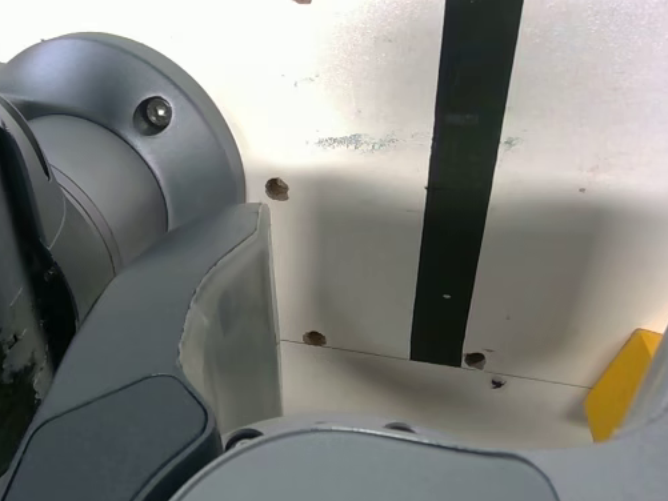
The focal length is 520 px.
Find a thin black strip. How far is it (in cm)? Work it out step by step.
Pixel: (470, 149)
Endpoints: (432, 141), (498, 152)
Size in pixels = √((498 − 432)² + (152 − 141)²) = 67 px
Real size ≈ 2.0 cm
Distance from the camera = focal length × real size / size in pixels = 520 × 2.0 / 67 = 15.5 cm
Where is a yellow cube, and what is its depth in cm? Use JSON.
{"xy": [622, 383], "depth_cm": 17.9}
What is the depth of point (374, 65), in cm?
15.7
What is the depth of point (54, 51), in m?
0.171
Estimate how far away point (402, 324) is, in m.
0.206
